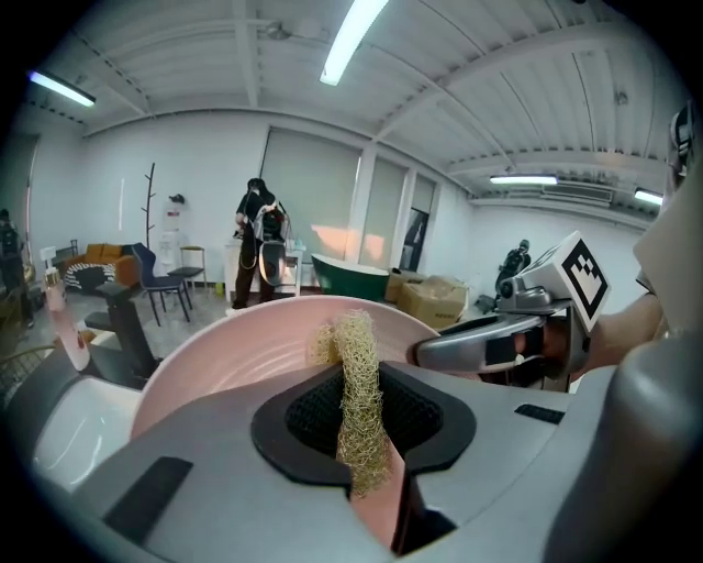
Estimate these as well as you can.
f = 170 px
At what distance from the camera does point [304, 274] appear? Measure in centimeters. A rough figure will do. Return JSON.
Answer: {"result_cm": 259}
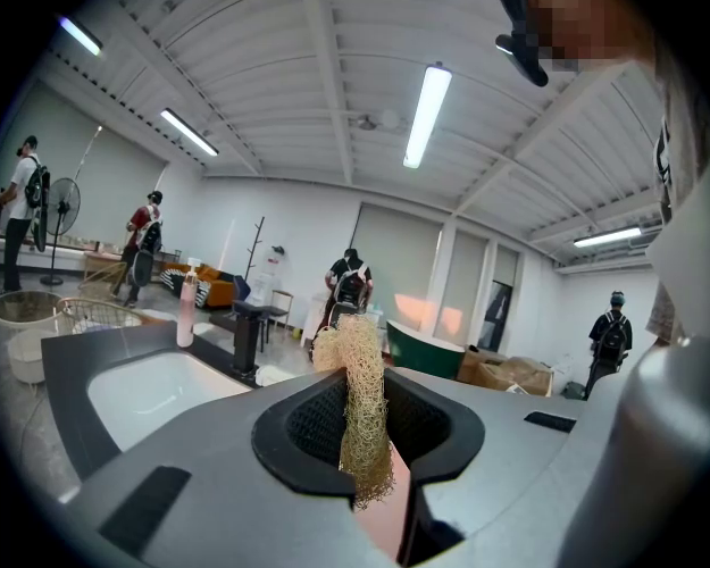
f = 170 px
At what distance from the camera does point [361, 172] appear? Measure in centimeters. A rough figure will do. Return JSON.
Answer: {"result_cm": 262}
